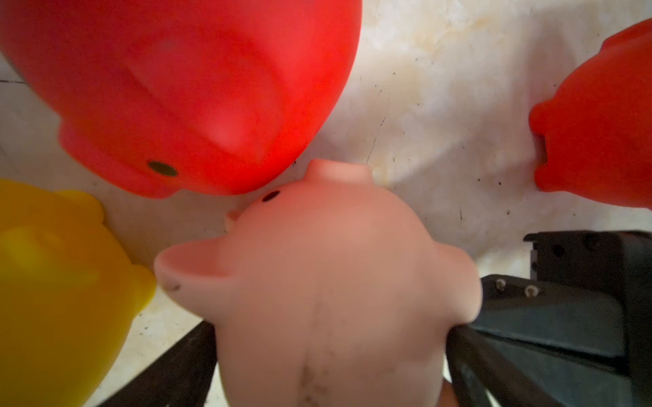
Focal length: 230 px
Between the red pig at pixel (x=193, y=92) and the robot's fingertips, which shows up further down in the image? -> The robot's fingertips.
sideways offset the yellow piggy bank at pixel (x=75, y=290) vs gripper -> Left 82 mm.
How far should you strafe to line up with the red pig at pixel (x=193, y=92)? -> Left 31 mm.
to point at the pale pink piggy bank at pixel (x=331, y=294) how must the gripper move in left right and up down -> Right 1 mm, up 32 mm.
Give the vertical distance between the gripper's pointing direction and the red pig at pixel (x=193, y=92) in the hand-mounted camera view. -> Up 85 mm.
